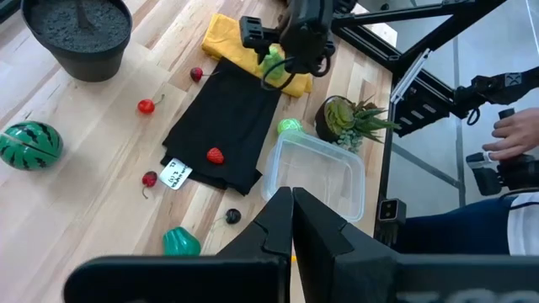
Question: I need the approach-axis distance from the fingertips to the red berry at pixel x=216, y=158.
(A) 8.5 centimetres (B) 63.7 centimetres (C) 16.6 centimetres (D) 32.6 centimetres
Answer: D

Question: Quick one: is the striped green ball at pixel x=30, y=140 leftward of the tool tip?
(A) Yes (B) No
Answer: A

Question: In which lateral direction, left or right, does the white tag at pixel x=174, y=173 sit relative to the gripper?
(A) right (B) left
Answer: B

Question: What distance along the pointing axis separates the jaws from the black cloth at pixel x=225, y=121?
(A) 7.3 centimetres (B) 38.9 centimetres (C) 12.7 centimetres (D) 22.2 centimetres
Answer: B

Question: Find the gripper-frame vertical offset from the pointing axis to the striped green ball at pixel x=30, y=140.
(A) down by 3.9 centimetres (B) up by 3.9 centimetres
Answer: A

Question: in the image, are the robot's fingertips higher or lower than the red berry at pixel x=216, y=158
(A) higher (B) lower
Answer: B

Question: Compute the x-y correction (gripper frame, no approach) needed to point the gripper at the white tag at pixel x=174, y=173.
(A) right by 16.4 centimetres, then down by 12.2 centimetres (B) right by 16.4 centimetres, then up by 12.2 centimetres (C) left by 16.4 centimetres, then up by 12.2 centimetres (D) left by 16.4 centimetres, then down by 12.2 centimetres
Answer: D

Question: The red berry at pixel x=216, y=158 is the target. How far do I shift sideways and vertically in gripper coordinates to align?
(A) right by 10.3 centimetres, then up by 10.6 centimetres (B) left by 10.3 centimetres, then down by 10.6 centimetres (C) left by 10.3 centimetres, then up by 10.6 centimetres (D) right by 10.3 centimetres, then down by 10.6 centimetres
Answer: B

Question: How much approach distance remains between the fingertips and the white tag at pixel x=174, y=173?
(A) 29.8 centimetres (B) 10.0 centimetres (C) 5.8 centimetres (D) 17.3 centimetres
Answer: A

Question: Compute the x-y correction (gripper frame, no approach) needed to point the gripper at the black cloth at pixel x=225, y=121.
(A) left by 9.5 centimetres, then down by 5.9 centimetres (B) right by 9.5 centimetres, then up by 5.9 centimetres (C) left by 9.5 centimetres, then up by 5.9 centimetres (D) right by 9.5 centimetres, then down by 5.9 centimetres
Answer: A

